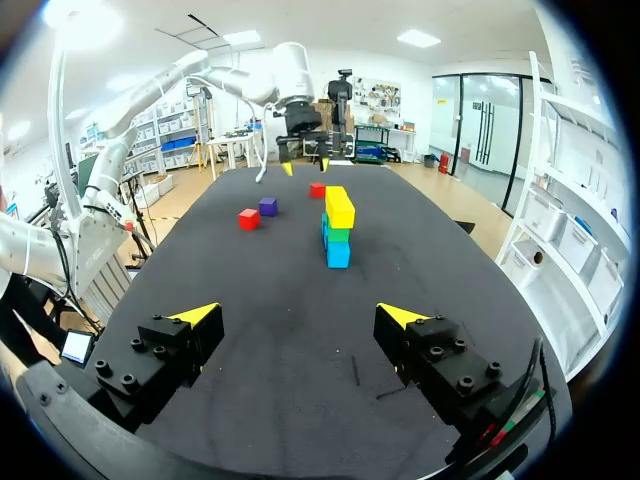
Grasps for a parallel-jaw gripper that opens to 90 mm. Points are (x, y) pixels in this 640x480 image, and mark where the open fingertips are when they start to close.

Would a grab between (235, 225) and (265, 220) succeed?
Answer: Yes

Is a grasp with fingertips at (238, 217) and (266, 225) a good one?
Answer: Yes

